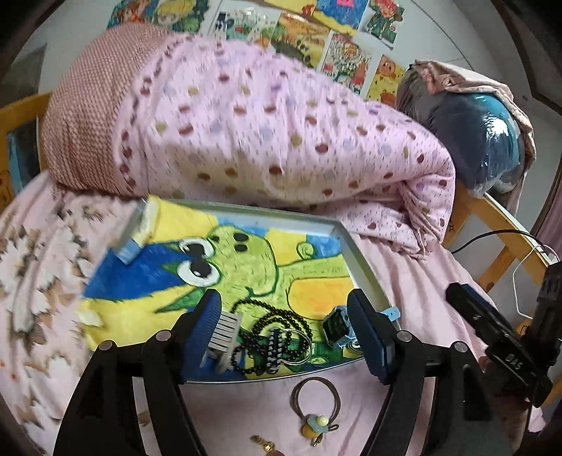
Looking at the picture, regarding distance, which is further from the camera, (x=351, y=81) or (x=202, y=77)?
(x=351, y=81)

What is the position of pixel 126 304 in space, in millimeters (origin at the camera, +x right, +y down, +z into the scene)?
(-170, 74, 183)

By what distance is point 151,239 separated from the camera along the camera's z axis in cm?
26.6

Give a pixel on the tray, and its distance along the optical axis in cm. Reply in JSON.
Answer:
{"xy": [345, 246], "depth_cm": 36.7}

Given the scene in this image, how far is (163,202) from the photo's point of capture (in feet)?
0.926

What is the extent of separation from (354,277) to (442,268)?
0.868 ft

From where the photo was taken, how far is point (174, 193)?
29.8 centimetres

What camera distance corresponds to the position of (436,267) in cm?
39.6

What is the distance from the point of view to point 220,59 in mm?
269

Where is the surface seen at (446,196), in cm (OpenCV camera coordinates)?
(35.5, -8.7, 36.0)

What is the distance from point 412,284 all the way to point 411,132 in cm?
28.4

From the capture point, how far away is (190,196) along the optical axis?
314 millimetres

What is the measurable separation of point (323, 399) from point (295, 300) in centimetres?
13.2

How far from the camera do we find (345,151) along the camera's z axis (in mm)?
288

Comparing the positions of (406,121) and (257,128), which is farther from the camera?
(406,121)

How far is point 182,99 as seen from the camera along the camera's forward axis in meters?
0.247

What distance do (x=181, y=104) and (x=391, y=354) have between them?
1.153 ft

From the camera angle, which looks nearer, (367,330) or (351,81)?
(367,330)
